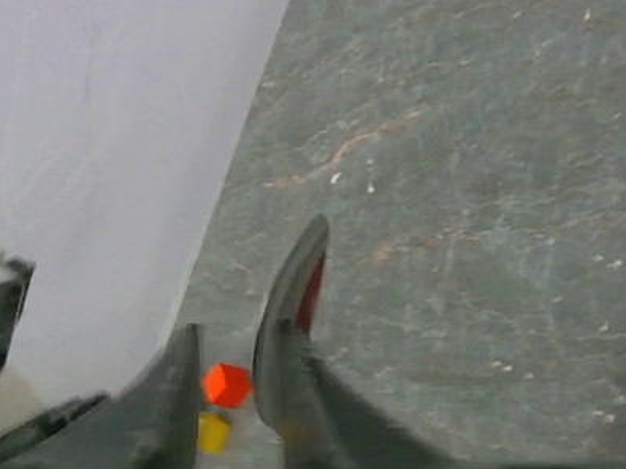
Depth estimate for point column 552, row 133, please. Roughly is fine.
Roughly 405 millimeters.

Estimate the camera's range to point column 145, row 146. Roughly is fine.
Roughly 734 millimeters.

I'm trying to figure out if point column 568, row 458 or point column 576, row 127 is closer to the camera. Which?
Point column 568, row 458.

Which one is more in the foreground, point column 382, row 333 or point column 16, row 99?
Point column 382, row 333.

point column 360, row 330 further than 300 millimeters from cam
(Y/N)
Y.

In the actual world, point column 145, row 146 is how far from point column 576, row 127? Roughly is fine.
Roughly 473 millimeters.

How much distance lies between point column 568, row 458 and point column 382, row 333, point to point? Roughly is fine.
Roughly 151 millimeters.

